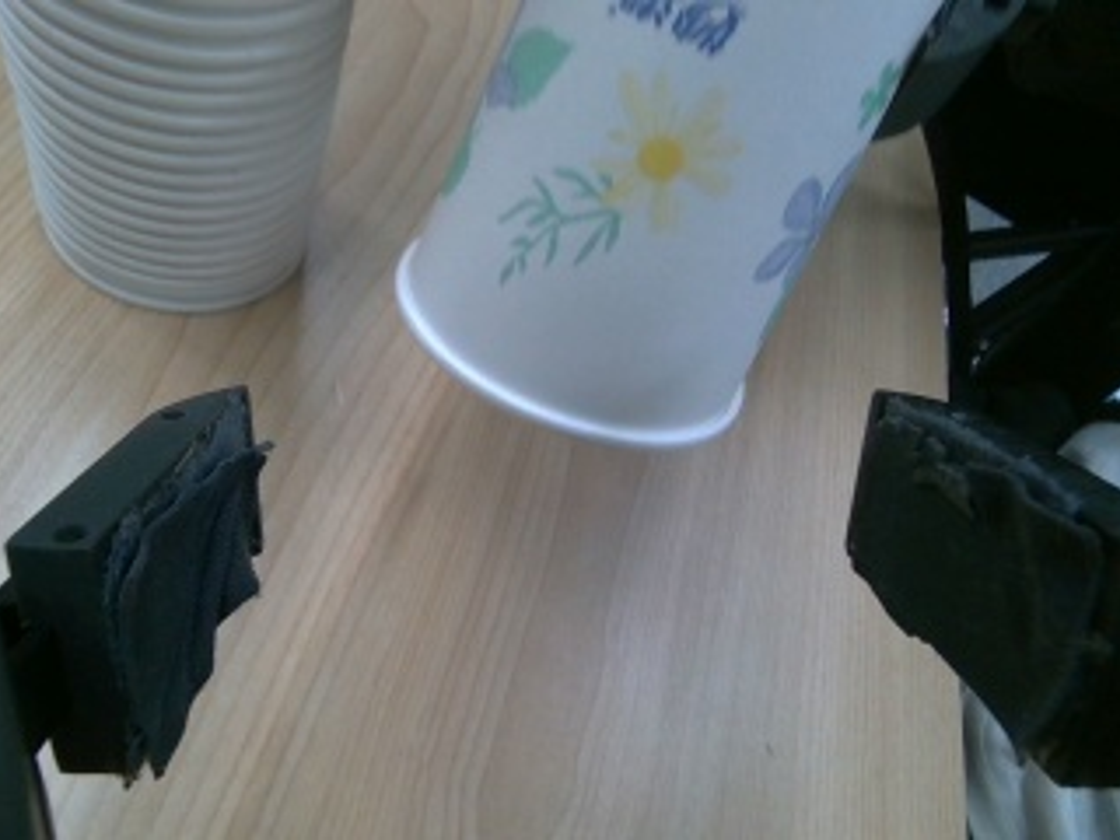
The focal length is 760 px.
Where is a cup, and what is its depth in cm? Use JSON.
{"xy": [663, 148], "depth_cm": 9.8}
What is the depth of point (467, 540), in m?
0.201
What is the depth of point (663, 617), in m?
0.208
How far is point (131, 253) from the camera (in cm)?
18.6
